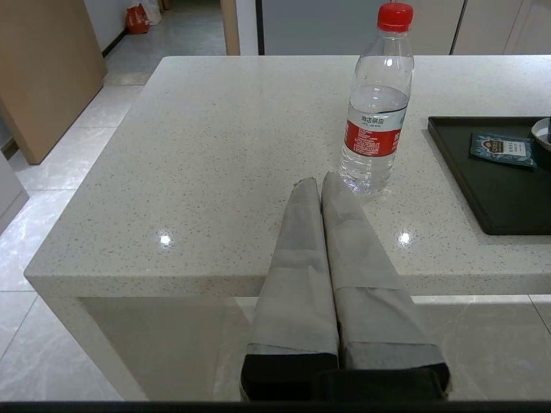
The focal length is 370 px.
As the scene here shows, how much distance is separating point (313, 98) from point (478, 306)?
1.003 metres

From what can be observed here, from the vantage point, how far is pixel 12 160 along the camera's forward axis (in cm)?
189.4

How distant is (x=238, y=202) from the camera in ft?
1.516

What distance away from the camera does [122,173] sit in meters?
0.509

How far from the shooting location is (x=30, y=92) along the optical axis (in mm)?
1789

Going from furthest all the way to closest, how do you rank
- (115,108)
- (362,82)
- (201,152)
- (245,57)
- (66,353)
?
(115,108)
(66,353)
(245,57)
(201,152)
(362,82)

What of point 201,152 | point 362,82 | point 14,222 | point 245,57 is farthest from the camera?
point 14,222

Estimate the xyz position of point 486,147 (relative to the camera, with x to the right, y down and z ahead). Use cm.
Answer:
(30.1, -8.4, 52.3)

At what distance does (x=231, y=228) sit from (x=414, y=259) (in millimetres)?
204

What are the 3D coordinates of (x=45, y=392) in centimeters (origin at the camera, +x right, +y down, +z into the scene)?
(-67.5, 54.4, 109.0)

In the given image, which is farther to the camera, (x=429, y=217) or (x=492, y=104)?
(x=492, y=104)

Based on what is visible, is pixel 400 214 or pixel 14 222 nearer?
pixel 400 214

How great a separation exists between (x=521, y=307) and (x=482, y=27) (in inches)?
50.61

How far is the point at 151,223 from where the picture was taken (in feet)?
1.439

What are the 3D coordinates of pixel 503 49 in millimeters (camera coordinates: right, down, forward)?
(1116, -771, 1793)

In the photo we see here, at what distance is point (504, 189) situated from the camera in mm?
464

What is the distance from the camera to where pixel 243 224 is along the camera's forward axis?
1.423 feet

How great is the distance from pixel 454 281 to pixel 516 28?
6.176 feet

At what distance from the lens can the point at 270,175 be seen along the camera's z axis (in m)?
0.501

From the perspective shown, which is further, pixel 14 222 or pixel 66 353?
pixel 14 222

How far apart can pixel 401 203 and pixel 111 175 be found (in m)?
0.381

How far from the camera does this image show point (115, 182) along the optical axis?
49.7cm

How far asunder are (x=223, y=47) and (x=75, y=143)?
147.7cm
